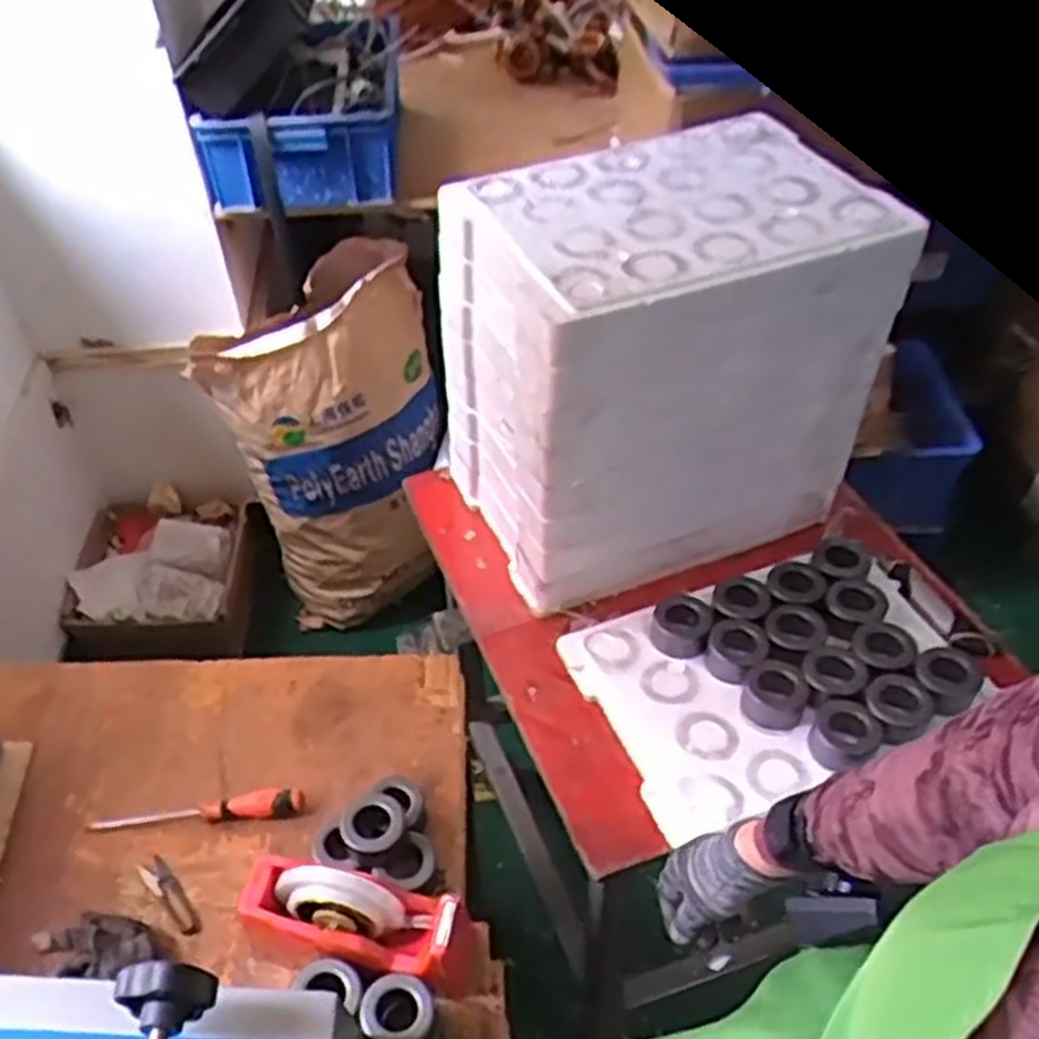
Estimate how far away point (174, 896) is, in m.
0.943
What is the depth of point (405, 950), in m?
0.817
